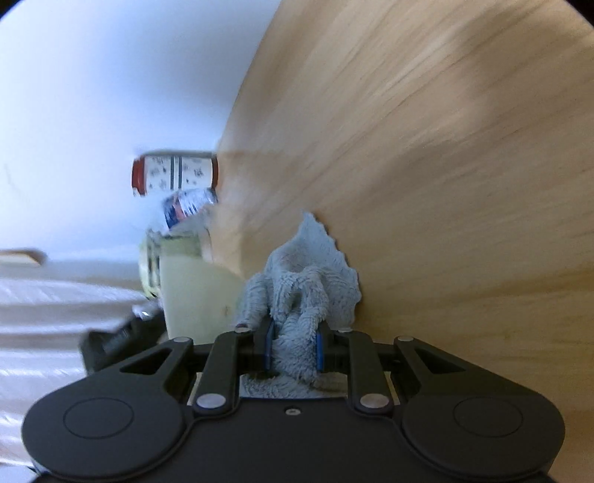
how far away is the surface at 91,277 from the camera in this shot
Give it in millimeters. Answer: Looks like 1113mm.
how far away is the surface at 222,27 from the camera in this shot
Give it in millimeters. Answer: Looks like 268mm.
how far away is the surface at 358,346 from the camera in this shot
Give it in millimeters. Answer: Looks like 86mm.
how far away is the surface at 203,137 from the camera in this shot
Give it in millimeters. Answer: Looks like 522mm.
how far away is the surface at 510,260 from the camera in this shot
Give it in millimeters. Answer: Looks like 78mm.
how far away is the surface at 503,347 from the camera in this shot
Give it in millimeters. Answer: Looks like 82mm.
